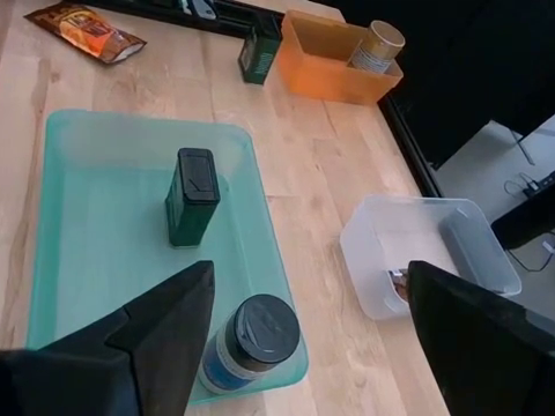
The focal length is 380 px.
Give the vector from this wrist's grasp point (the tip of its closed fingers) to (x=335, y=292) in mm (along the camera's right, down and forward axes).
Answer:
(53, 73, 295)

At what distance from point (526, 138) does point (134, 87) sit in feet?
10.381

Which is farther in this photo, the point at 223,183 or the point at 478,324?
the point at 223,183

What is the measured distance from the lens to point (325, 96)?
23.23 inches

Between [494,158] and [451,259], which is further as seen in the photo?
[494,158]

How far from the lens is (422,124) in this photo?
5.856 ft

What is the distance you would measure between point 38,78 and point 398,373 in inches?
19.74

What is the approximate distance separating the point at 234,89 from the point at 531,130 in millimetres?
2942

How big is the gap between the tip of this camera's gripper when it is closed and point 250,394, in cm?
25.1

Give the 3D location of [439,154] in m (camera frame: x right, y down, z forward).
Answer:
(0.874, -0.290, 2.017)

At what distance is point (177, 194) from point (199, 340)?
249 millimetres

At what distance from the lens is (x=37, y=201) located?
0.336 meters

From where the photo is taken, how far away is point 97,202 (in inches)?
14.08

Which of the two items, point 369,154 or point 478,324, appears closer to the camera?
point 478,324

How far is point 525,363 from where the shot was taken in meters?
0.062

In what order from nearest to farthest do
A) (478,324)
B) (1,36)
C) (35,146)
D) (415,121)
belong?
(478,324)
(35,146)
(1,36)
(415,121)

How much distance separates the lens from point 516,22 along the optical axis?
136.8 cm

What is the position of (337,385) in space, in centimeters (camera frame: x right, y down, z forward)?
(5.5, 16.6, 34.7)

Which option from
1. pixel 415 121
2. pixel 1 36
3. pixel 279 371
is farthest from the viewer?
pixel 415 121

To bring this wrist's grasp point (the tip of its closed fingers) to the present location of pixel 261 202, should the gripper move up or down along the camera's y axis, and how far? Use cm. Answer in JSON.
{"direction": "up", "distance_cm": 2.4}

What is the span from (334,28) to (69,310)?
22.46 inches

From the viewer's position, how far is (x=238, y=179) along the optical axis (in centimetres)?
40.7

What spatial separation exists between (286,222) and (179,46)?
0.309m

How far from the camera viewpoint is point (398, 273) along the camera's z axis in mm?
410

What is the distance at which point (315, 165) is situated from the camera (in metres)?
0.502

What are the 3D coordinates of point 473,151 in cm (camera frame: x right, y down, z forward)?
(126.2, -36.1, 240.9)

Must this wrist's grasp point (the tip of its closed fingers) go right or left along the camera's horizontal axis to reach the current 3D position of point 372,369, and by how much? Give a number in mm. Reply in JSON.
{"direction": "right", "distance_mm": 85}
